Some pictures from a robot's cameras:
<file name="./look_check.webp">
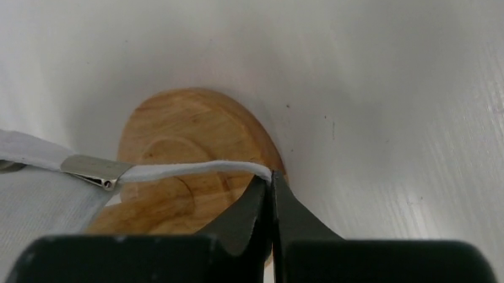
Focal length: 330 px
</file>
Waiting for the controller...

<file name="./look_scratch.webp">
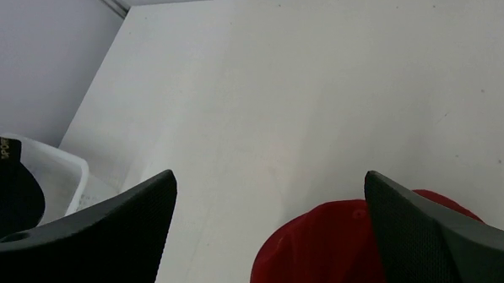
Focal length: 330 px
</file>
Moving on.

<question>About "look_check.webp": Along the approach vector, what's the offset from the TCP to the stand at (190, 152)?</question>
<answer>Around 2.1 inches.</answer>
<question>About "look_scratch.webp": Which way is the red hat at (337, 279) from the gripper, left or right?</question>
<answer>Right.</answer>
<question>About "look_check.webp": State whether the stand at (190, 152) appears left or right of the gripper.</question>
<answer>Left.</answer>
